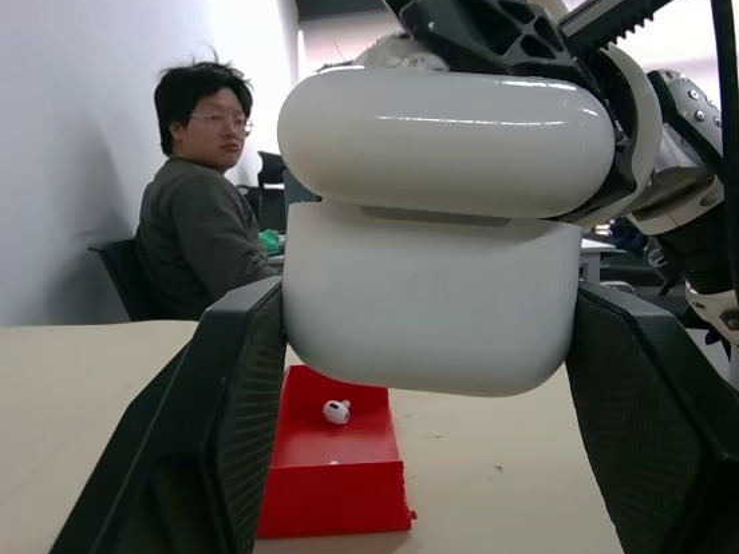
**how far away is the surface at (316, 260) from the camera in this shot
[A] 9cm
[B] 3cm
[C] 15cm
[D] 5cm**
A

**camera to the surface at (536, 348) distance pls
[A] 18cm
[B] 40cm
[C] 8cm**
C

**Next, the distance between the surface at (123, 285) and the surface at (317, 432).
[A] 145cm
[B] 259cm
[C] 81cm**
C

